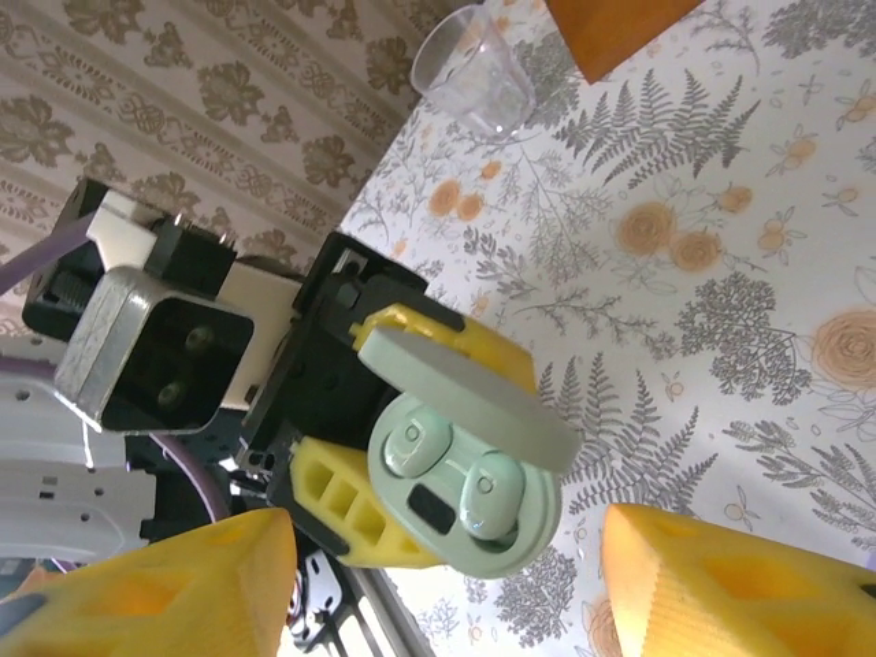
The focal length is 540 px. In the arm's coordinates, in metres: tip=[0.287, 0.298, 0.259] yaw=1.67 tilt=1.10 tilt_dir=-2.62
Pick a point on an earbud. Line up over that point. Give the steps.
Earbud: at (494, 486)
Where the gripper would land: (763, 586)
Offset right in the picture ≈ -0.014 m
Offset up in the picture ≈ 0.017 m
Picture right, in the arm's axes = (cos(yaw), sin(yaw)) = (cos(1.67), sin(1.67)) = (-0.099, 0.995)
Picture up, in the arm's axes = (-sin(yaw), cos(yaw)) = (-0.995, -0.099)
Move = offset right * picture right + offset up * picture up = -0.014 * (-0.099, 0.995) + 0.017 * (-0.995, -0.099) = (-0.016, -0.016) m
Target = tip + move = (0.287, 0.298) + (-0.016, -0.016) = (0.271, 0.282) m
Length of the move = sqrt((-0.016)^2 + (-0.016)^2) = 0.023 m
Lined up before the move (within 0.02 m)? 0.023 >= 0.02, so no
